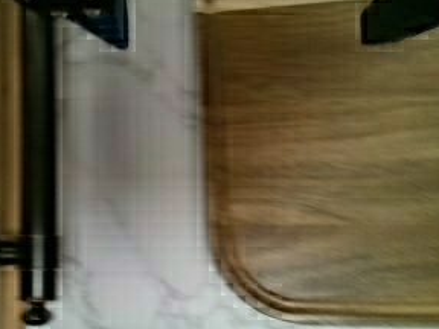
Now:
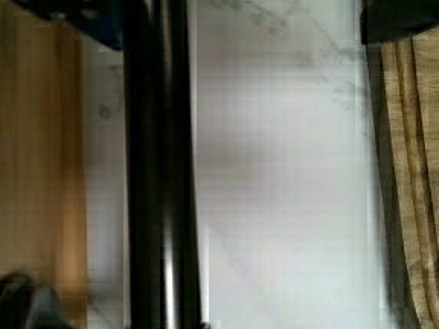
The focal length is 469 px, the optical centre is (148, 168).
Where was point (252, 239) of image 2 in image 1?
[127, 207]
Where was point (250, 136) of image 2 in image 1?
[129, 144]
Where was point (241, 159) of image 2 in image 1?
[123, 158]
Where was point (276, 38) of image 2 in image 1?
[147, 84]
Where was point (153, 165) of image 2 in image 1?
[32, 155]
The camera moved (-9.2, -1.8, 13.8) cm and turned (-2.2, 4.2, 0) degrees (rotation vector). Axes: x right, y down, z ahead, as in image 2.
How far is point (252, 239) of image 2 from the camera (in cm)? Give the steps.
In image 1: (127, 207)
Lens distortion: small
Corrected for the turn = (127, 207) rotated by (2.2, -4.2, 0) degrees = (92, 189)
Parallax in x = 92 - 252 = -160 px
Pixels from centre = 92 - 148 = -56 px
Depth = (focal length × move right - pixels from centre × move ahead) / parallax = (469 × (-9.2) - (-56) × 13.8) / (-160) = (-4314.8 - (-772.8)) / (-160) = -3542 / (-160) = 22.1 cm
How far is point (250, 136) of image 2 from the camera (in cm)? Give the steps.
In image 1: (129, 144)
Lens distortion: small
Corrected for the turn = (129, 144) rotated by (2.2, -4.2, 0) degrees = (94, 126)
Parallax in x = 94 - 250 = -156 px
Pixels from centre = 94 - 148 = -54 px
Depth = (focal length × move right - pixels from centre × move ahead) / parallax = (469 × (-9.2) - (-54) × 13.8) / (-156) = (-4314.8 - (-745.2)) / (-156) = -3569.6 / (-156) = 22.9 cm
